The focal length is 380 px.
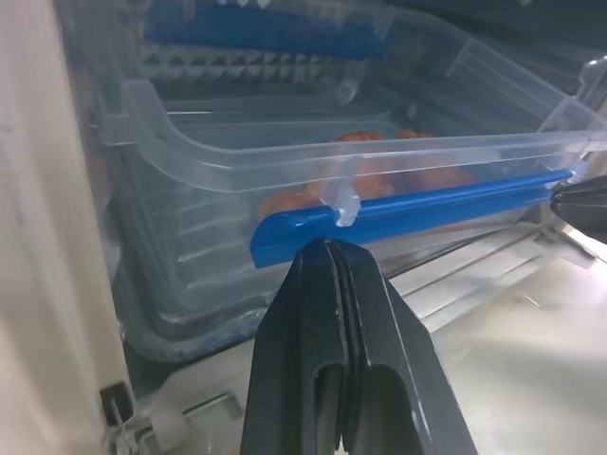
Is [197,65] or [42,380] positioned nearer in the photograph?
[42,380]

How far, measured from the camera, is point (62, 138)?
6.9 cm

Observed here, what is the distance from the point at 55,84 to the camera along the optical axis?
0.215 ft

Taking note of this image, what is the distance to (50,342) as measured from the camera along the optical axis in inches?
3.36

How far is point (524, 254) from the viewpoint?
0.251m

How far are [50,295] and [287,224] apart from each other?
0.056 m

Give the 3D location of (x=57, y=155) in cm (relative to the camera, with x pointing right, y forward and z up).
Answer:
(-4.6, 7.0, 1.4)

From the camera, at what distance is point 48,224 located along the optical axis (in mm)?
73

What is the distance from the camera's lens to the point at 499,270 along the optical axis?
0.233 m

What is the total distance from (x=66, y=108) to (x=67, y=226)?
0.92 inches

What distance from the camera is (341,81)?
349mm

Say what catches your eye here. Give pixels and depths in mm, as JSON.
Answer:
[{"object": "blue clip", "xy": [417, 211], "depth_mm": 129}]

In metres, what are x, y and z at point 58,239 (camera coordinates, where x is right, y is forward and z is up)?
(-0.050, 0.075, -0.002)

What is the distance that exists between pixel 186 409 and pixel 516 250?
0.741 feet

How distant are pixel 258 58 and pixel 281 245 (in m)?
0.244

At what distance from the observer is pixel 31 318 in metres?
0.079

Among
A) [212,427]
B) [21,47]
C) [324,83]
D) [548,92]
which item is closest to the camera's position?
[21,47]

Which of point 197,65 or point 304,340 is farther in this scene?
point 197,65
